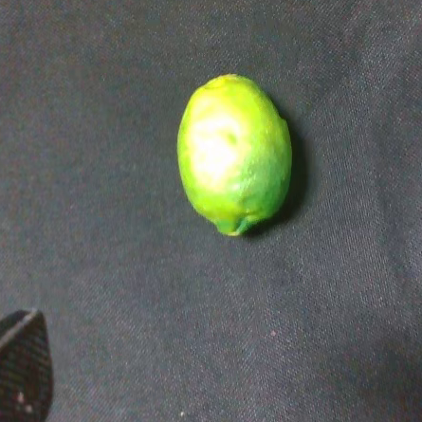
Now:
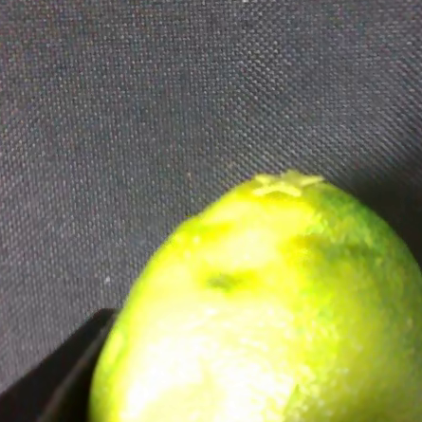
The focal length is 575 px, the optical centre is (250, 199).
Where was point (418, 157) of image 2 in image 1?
[312, 100]
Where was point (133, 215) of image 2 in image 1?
[162, 154]
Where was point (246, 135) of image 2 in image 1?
hidden
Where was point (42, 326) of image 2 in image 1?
[118, 225]
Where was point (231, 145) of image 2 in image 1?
hidden
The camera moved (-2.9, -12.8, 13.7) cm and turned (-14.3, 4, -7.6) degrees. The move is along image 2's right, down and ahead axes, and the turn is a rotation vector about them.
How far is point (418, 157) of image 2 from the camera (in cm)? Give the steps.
Same point in image 1: (312, 100)
Lens distortion: small
With the camera's turn undone = (312, 100) rotated by (14.3, -4, 7.6) degrees = (298, -49)
Parallax in y = -49 - 157 = -206 px
Pixels from centre = -49 - 199 = -248 px
Depth = (focal length · move down - pixels from centre · move ahead) / parallax = (575 · (-12.8) - (-248) · 13.7) / (-206) = (-7360 - (-3397.6)) / (-206) = -3962.4 / (-206) = 19.2 cm
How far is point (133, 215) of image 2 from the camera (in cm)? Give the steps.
Same point in image 1: (162, 154)
Lens distortion: small
With the camera's turn undone = (162, 154) rotated by (14.3, -4, 7.6) degrees = (131, -13)
Parallax in y = -13 - 215 = -228 px
Pixels from centre = -13 - 199 = -212 px
Depth = (focal length · move down - pixels from centre · move ahead) / parallax = (575 · (-12.8) - (-212) · 13.7) / (-228) = (-7360 - (-2904.4)) / (-228) = -4455.6 / (-228) = 19.5 cm
